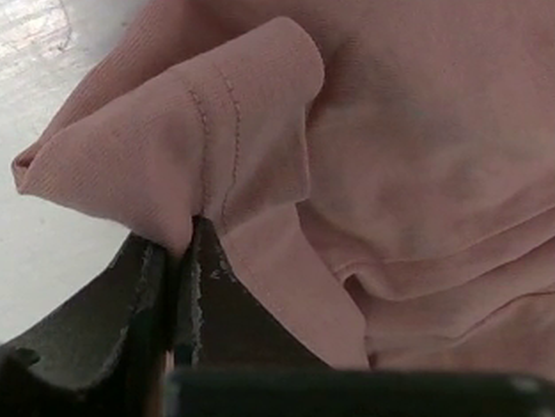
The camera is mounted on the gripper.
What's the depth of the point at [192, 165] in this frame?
138 mm
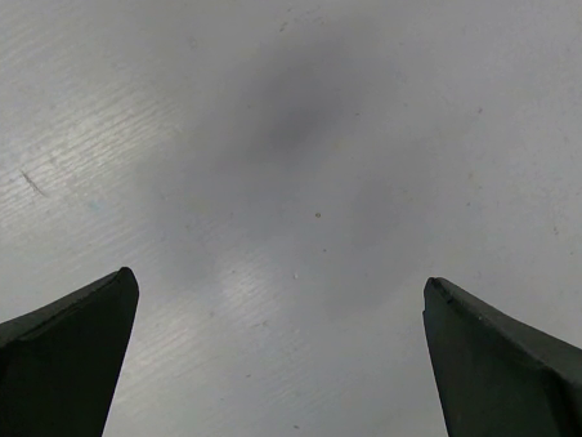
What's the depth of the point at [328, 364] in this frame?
329 mm
